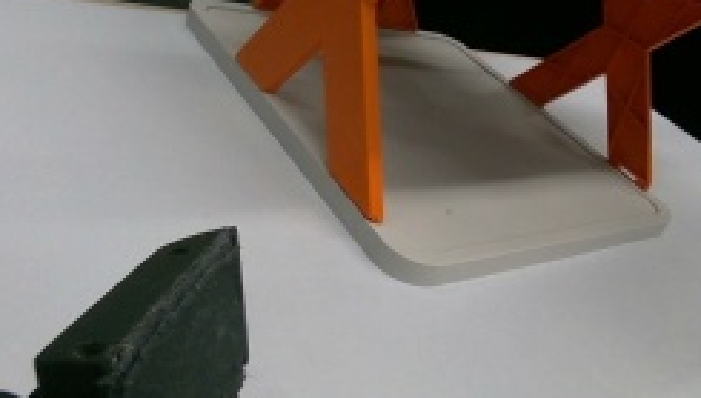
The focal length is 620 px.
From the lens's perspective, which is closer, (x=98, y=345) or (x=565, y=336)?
(x=98, y=345)

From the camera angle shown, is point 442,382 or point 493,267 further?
point 493,267

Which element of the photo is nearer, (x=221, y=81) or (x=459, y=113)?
(x=221, y=81)

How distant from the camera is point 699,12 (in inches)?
14.61

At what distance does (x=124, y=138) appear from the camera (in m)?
0.288

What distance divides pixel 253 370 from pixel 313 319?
34 mm

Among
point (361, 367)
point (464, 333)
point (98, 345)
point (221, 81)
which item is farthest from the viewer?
point (221, 81)

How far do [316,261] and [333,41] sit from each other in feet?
0.321

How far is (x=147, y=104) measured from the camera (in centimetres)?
31.8

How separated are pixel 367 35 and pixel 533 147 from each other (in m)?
0.188

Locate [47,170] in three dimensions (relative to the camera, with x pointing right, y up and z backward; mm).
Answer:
(-115, 11, -256)

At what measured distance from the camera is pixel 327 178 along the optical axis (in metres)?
0.293

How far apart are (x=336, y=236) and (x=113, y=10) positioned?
0.726ft

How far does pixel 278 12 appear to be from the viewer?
31.5 centimetres

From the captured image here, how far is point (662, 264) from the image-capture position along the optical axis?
1.150 ft

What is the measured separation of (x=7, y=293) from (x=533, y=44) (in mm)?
1565

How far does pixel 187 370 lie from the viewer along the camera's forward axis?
79 mm

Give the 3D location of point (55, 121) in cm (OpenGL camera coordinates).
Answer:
(-12.3, 3.2, -28.3)

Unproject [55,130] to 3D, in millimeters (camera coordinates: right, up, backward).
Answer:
(-121, 28, -278)

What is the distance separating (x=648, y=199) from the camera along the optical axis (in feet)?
1.315

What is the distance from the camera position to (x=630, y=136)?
1.349 feet

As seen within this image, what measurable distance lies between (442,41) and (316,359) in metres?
0.384

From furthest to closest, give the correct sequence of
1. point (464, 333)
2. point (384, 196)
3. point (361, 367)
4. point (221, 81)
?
point (221, 81), point (384, 196), point (464, 333), point (361, 367)
